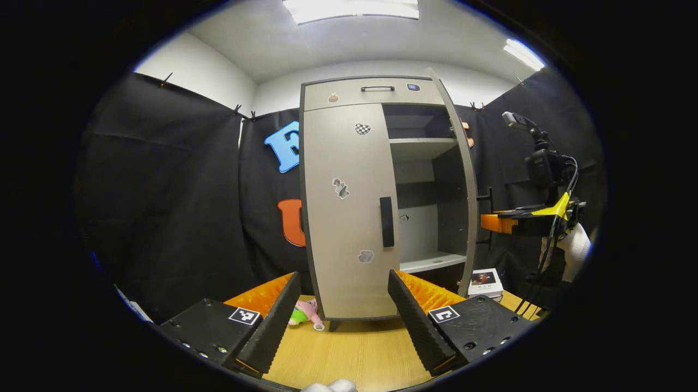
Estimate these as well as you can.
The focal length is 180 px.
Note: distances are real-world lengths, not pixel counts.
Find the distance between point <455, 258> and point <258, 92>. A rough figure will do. approx. 232 centimetres
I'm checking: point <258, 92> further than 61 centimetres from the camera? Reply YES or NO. YES
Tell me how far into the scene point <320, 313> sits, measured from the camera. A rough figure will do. approx. 47 centimetres
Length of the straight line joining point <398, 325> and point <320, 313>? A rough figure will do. approx. 33 centimetres
